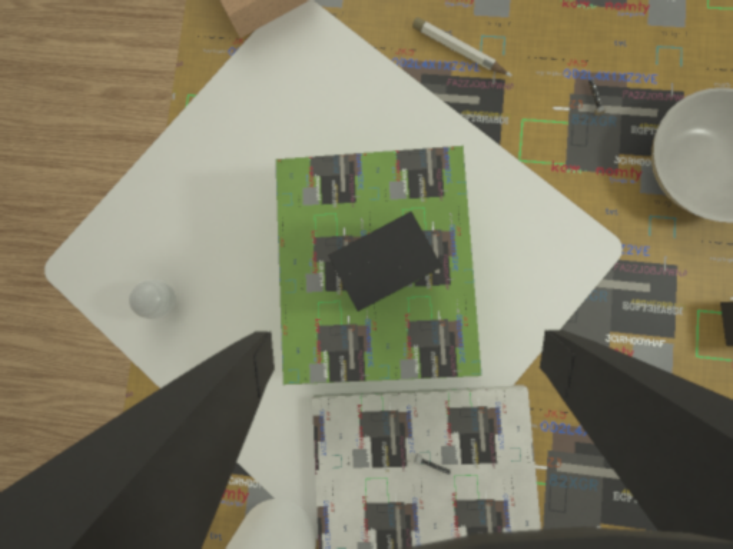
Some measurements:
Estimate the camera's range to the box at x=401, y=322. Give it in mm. about 279 millimetres
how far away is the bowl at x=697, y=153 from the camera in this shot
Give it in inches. about 13.5 inches
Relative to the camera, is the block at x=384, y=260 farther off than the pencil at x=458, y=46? no
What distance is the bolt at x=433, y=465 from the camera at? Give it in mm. about 319 millimetres
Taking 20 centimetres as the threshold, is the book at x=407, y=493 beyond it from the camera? yes
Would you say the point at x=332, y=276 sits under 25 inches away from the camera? yes
